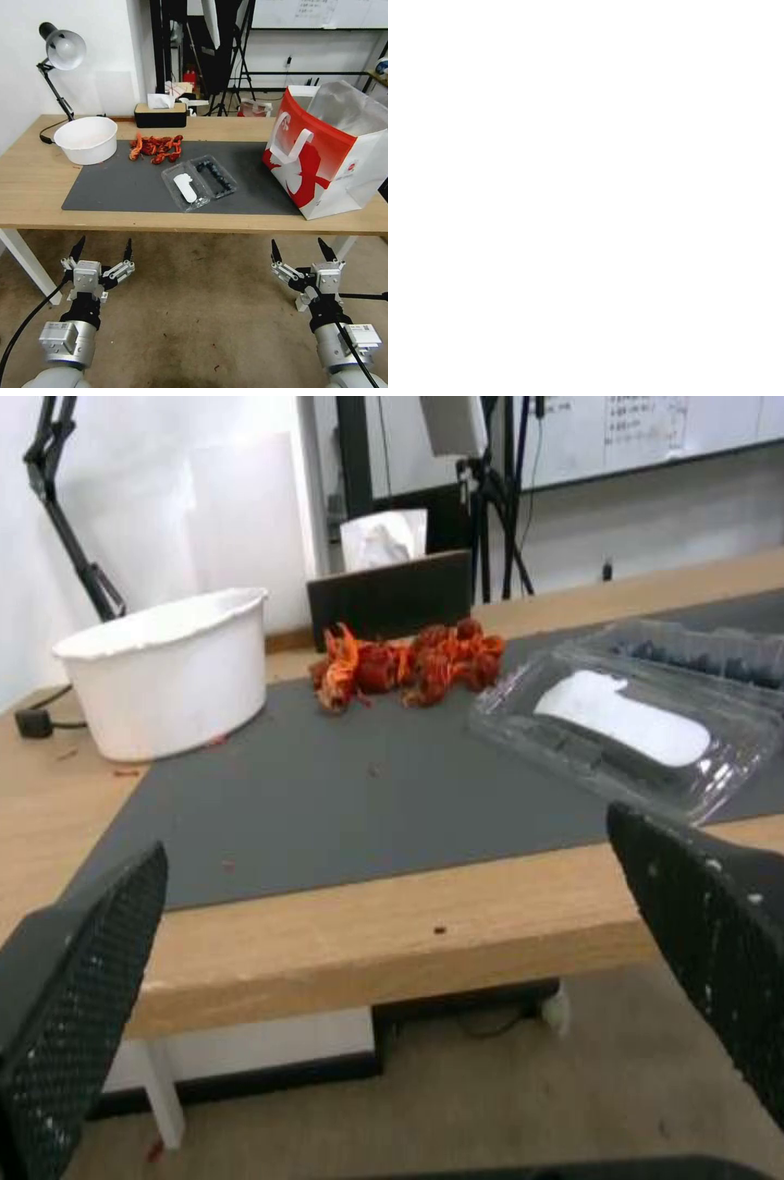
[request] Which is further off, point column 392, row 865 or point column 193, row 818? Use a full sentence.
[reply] Between point column 392, row 865 and point column 193, row 818, the greater distance from the camera belongs to point column 193, row 818.
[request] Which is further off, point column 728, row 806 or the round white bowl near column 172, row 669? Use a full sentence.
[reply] Between point column 728, row 806 and the round white bowl near column 172, row 669, the greater distance from the camera belongs to the round white bowl near column 172, row 669.
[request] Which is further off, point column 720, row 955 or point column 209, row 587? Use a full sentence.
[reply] Between point column 720, row 955 and point column 209, row 587, the greater distance from the camera belongs to point column 209, row 587.
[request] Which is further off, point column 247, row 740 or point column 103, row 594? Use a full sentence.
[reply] Between point column 247, row 740 and point column 103, row 594, the greater distance from the camera belongs to point column 103, row 594.
